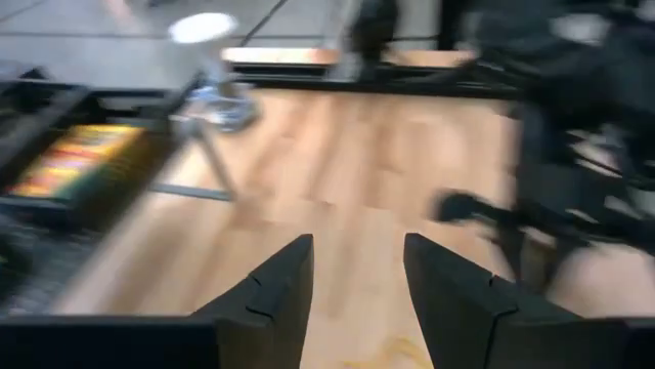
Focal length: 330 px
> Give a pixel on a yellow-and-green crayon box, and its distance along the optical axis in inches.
(71, 163), 12 in
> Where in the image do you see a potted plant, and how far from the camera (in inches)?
This photo doesn't show any potted plant.
